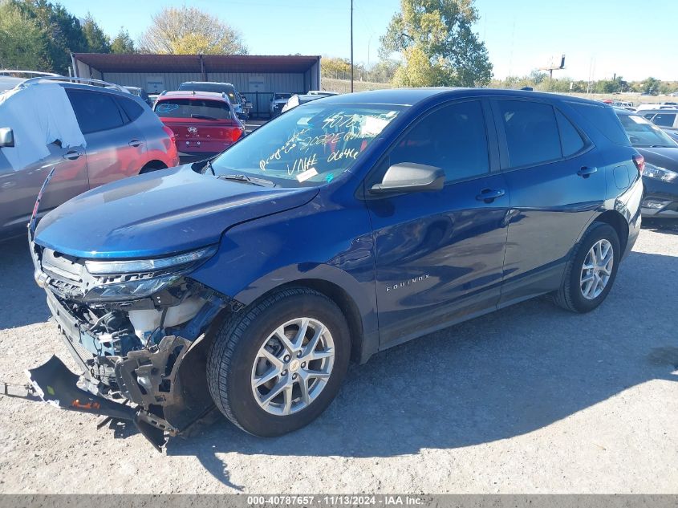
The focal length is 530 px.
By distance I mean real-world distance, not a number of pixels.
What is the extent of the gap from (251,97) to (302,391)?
37.3 metres

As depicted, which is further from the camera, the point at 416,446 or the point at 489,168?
the point at 489,168

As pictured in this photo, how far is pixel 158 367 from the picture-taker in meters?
2.47

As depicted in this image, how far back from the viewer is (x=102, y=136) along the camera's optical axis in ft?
20.7

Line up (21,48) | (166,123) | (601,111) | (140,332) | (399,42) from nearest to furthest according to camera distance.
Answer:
(140,332) → (601,111) → (166,123) → (21,48) → (399,42)

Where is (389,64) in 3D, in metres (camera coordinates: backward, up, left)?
(-49.81, 17.70, -4.73)

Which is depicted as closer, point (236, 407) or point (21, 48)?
point (236, 407)

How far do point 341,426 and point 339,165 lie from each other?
1534 mm

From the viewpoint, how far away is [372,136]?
11.0ft

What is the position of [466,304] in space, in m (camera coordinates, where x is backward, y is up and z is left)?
(-3.70, -0.35, -0.89)

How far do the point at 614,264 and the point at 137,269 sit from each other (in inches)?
164

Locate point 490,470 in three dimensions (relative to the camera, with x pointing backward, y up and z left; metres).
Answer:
(-2.72, -1.11, -0.77)

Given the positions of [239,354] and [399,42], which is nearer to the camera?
[239,354]

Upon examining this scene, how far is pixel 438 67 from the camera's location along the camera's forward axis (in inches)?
1713

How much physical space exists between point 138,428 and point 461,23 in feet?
155

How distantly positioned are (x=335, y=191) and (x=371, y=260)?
443 millimetres

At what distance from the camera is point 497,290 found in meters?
3.88

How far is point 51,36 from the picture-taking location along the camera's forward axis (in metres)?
44.6

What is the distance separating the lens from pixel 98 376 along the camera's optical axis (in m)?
2.60

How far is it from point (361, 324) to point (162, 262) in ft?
3.97

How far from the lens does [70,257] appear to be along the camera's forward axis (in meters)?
2.65

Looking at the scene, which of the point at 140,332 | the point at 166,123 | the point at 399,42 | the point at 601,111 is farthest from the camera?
the point at 399,42

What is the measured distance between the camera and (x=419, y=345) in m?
4.06
